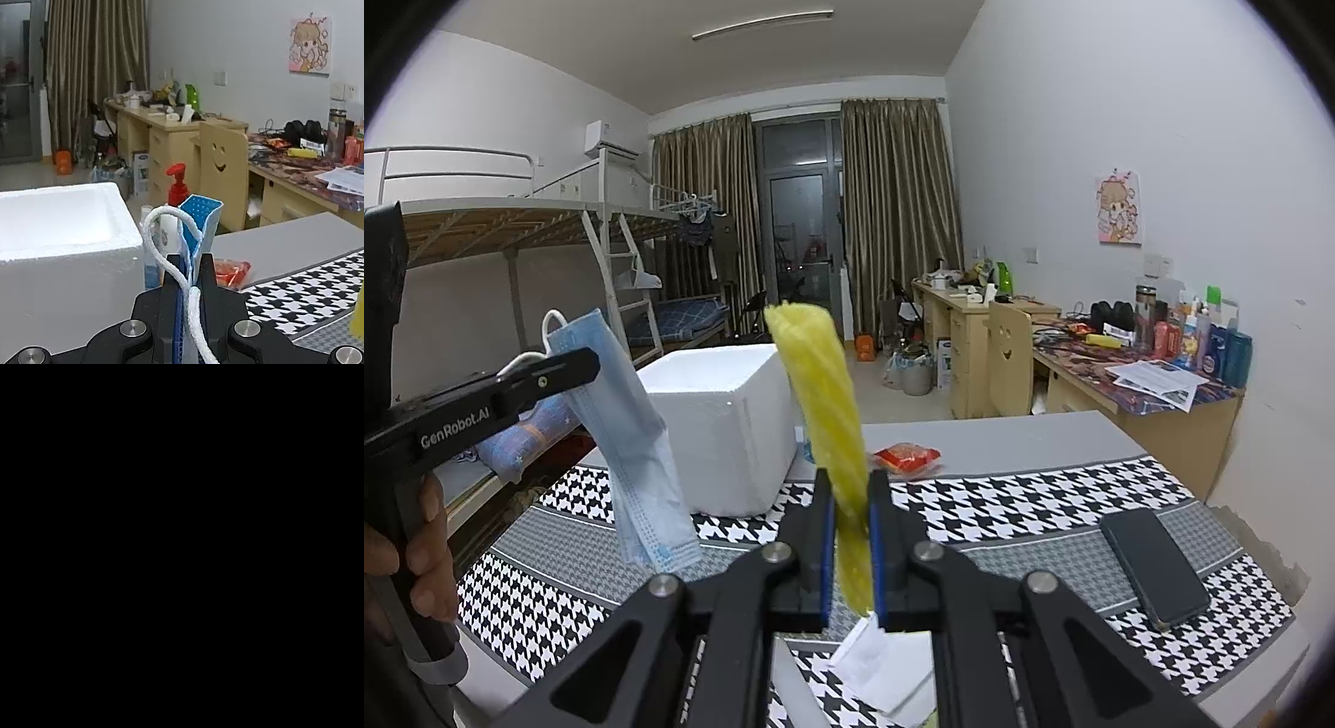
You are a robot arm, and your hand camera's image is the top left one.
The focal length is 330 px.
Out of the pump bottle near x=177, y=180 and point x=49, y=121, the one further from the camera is point x=49, y=121.
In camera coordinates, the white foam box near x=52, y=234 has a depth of 16.1 inches.
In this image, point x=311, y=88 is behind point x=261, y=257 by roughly 39.4 inches.
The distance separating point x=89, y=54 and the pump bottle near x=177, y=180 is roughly 139.7 inches.
